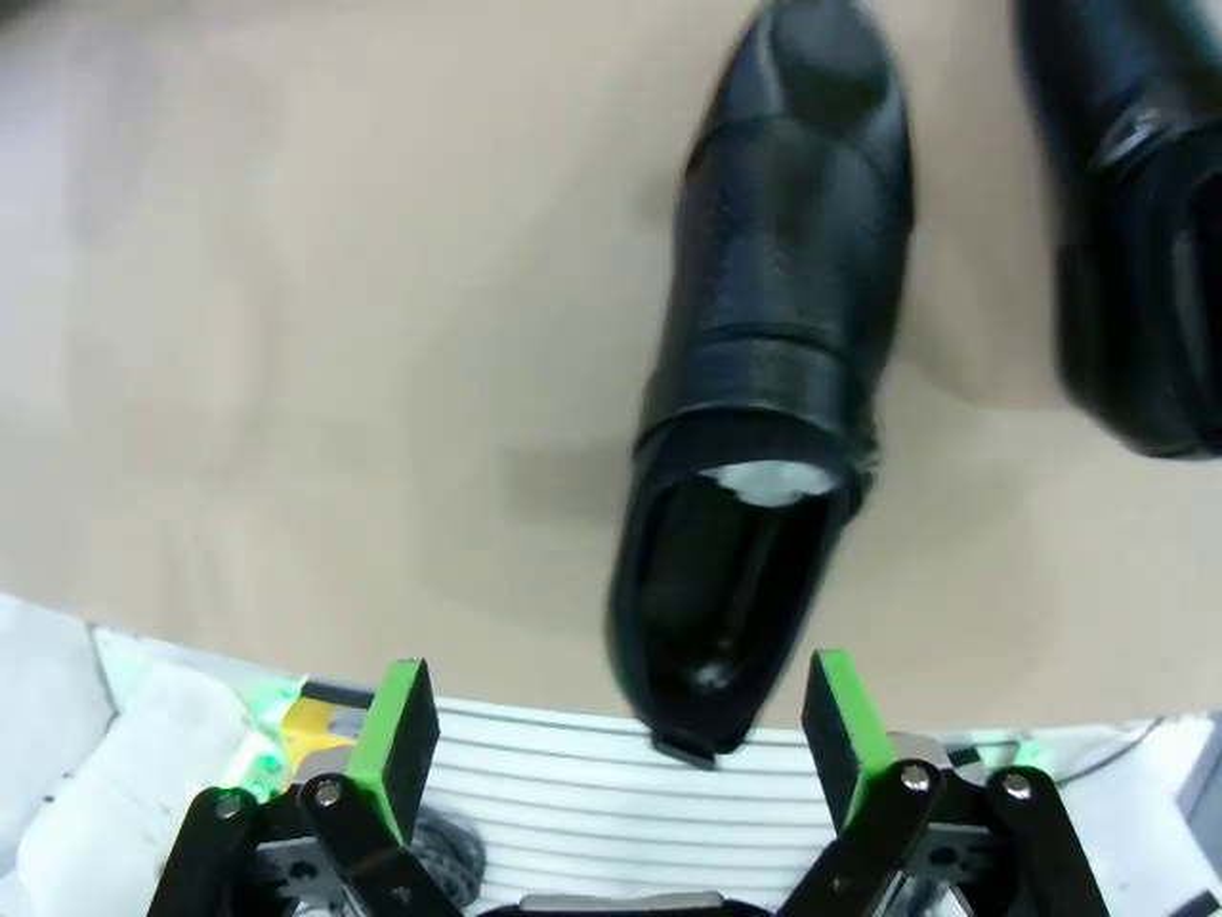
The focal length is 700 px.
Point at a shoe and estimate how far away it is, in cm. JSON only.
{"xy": [757, 449], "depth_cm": 17.8}
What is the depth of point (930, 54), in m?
0.217
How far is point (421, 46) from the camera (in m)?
0.234
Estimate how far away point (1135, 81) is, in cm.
16.0
